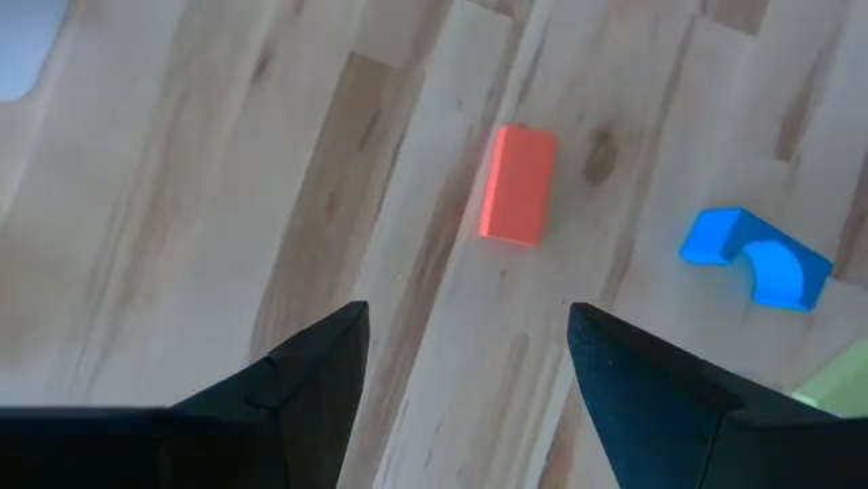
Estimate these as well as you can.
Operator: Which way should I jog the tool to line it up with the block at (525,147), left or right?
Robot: Right.
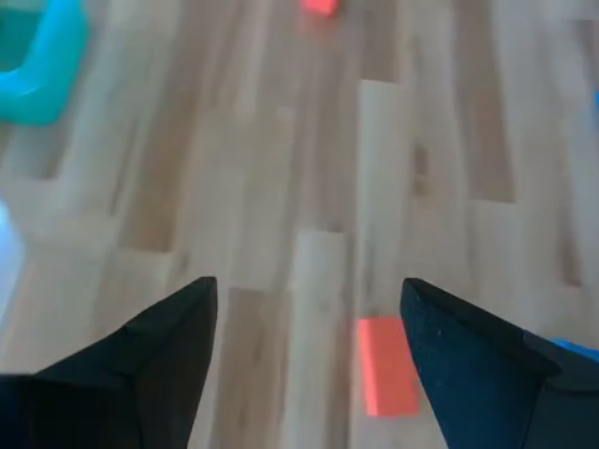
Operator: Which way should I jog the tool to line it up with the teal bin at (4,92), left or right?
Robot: Left.
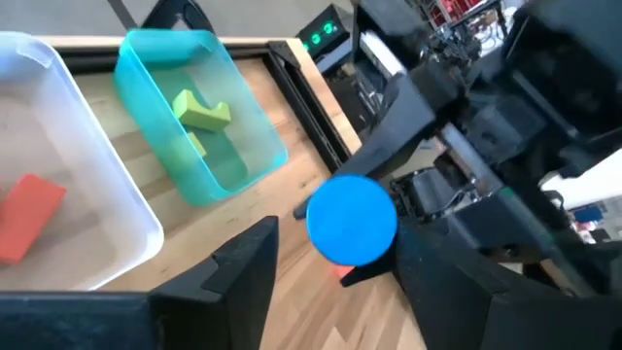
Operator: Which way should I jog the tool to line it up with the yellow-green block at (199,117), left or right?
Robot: Left.
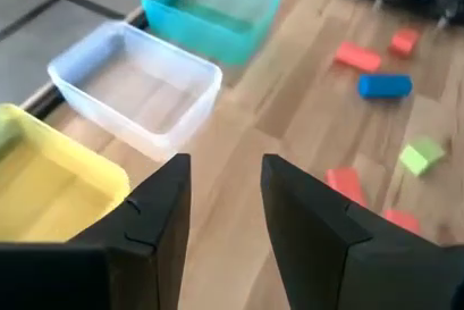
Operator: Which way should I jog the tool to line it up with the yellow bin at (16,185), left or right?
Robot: Left.
